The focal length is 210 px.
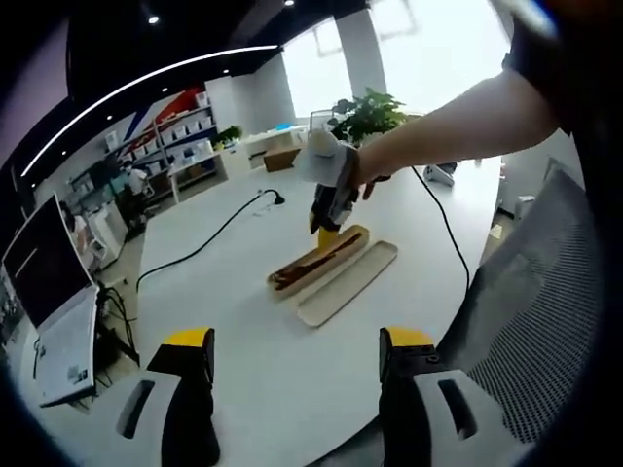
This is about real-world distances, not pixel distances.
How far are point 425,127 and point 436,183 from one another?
54.9cm

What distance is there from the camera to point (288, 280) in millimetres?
364

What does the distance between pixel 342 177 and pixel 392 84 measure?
2.762m

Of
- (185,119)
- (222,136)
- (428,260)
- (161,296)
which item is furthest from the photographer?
(185,119)

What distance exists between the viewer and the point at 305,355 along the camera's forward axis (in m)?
0.262

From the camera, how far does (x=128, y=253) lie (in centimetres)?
246.6

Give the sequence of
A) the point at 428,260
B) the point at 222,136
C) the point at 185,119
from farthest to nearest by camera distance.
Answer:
the point at 185,119 > the point at 222,136 > the point at 428,260

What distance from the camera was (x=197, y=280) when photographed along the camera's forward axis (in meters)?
0.438

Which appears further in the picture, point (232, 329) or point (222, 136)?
point (222, 136)

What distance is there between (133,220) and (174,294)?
4.183 metres

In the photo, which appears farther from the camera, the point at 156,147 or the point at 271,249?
the point at 156,147

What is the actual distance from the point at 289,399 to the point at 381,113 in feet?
3.618

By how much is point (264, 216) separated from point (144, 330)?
47.5 centimetres

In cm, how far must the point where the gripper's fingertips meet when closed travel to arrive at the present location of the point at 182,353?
7.5

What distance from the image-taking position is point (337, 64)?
98.22 inches

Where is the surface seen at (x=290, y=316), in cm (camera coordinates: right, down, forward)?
(-2.2, 13.4, 32.4)

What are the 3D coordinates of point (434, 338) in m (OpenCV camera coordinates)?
(0.193, 0.151, 0.231)

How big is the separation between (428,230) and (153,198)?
5.661 metres

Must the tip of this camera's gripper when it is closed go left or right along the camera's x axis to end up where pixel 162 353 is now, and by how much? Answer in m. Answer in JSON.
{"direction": "left", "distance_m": 0.063}

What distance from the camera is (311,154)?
25.3 centimetres

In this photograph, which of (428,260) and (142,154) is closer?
(428,260)

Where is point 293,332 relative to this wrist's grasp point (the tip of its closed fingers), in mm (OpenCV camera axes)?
(-13, 101, 175)

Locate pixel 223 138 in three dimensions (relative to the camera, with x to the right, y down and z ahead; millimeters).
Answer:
(-1330, -1614, 2967)

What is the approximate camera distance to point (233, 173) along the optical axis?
2.794 metres

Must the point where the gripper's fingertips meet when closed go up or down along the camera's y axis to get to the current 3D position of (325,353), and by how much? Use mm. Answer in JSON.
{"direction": "down", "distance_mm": 118}

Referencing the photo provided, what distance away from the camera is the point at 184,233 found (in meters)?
0.657

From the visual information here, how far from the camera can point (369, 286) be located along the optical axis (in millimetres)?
343
